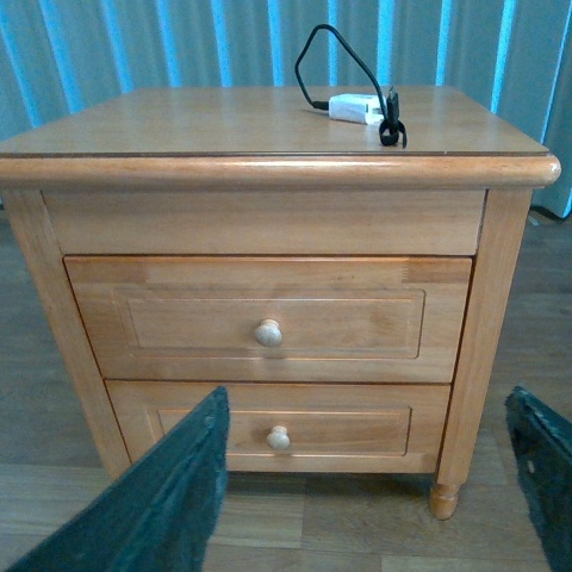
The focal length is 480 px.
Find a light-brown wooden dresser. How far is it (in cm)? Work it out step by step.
Position in the image: (262, 237)
Opposite edges: (22, 251), (505, 311)
Span in pixels = sqrt((505 - 22)**2 + (311 - 251)**2) = 487 px
Real span ~ 45.7 cm
Distance = focal length * real span / span in pixels = 480 * 45.7 / 487 = 45.0 cm
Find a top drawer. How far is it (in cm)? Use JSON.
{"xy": [267, 316], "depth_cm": 46.4}
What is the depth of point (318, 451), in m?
0.567
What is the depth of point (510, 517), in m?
0.647
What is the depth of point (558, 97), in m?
1.418
